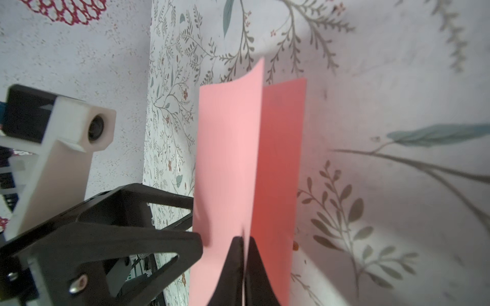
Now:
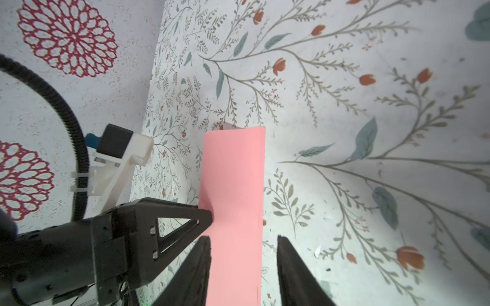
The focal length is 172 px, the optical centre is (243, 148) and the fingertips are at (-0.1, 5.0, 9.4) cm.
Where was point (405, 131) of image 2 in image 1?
out of view
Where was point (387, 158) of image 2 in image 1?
out of view
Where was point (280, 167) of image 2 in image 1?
[336, 160]
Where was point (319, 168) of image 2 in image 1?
[448, 178]
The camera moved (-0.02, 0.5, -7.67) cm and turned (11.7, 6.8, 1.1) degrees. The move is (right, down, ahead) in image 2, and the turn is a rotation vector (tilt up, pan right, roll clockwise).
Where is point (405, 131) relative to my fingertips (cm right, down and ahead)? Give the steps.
Same point in image 1: out of view, so can't triangulate
Estimated depth ≈ 10.2 cm
Right of the camera = (x - centre x) * depth / focal length = (405 - 243) * 10.2 / 172 = 9.6 cm
Down from the camera = (y - centre y) * depth / focal length = (131 - 148) * 10.2 / 172 = -1.0 cm
From the fingertips = (right, down, depth) - fingertips = (9.6, -1.0, 10.2) - (-0.1, 5.0, 9.4) = (9.7, -6.0, 0.8) cm
Is that point where the fingertips would close? no
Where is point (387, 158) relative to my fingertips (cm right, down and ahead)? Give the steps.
Same point in image 1: out of view, so can't triangulate
Estimated depth ≈ 10.7 cm
Right of the camera = (x - centre x) * depth / focal length = (387 - 243) * 10.7 / 172 = 9.0 cm
Down from the camera = (y - centre y) * depth / focal length = (158 - 148) * 10.7 / 172 = 0.6 cm
From the fingertips = (right, down, depth) - fingertips = (9.0, 0.6, 10.7) - (-0.1, 5.0, 9.4) = (9.1, -4.4, 1.3) cm
Is that point where the fingertips would close? no
